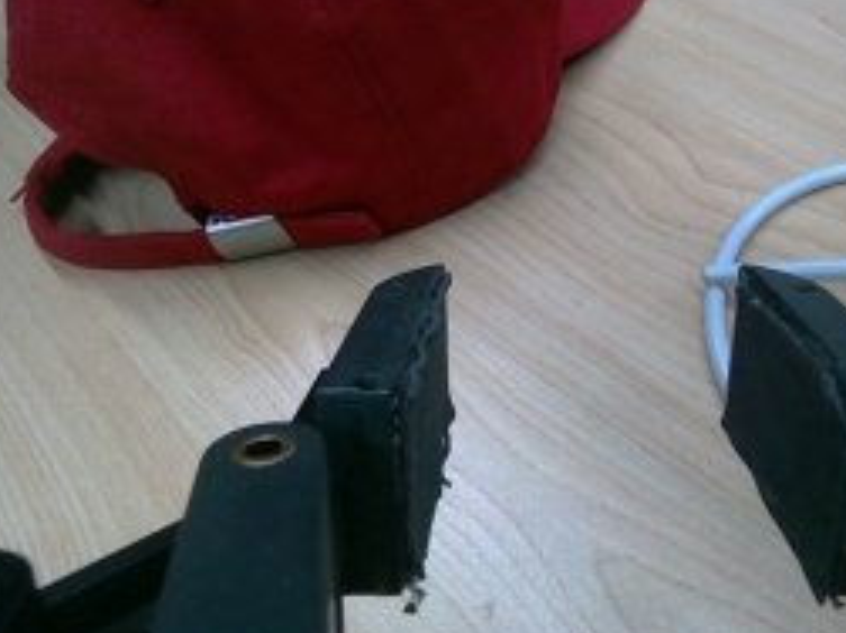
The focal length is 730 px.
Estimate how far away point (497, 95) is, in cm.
21.3
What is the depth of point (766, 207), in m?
0.217
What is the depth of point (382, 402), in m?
0.073
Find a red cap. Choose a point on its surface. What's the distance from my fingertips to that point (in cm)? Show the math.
Where the fingertips would meet: at (585, 332), depth ≈ 11.2 cm
Red cap: at (294, 35), depth ≈ 18.2 cm
Ahead = object depth - fingertip depth = 18.2 - 11.2 = 7.0 cm
Right of the fingertips ≈ -6.7 cm
Down from the fingertips ≈ -6.9 cm
Straight-line distance = sqrt(ahead^2 + right^2 + down^2) = sqrt(7.0^2 + (-6.7)^2 + (-6.9)^2) = 11.9 cm
